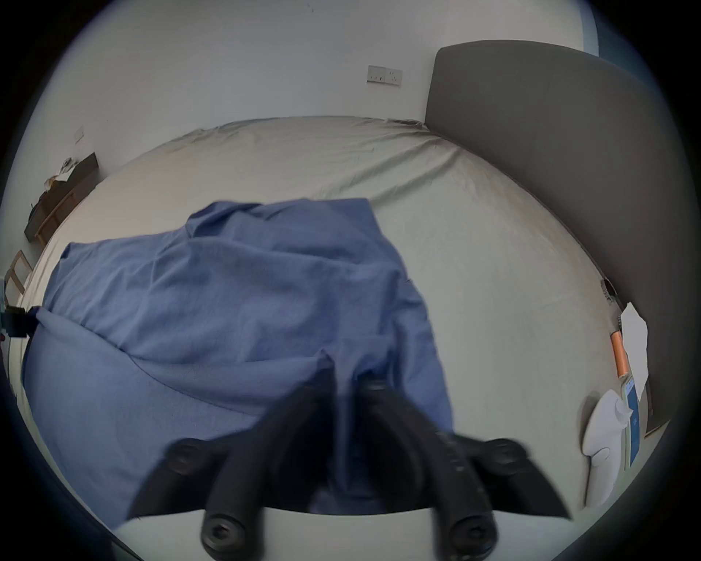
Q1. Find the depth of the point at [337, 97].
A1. 78.7 centimetres

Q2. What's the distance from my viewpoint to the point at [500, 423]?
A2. 9.9 centimetres

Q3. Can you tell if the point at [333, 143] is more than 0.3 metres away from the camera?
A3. Yes

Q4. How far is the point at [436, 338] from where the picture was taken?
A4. 14.2 centimetres

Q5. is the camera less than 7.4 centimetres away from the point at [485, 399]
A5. No

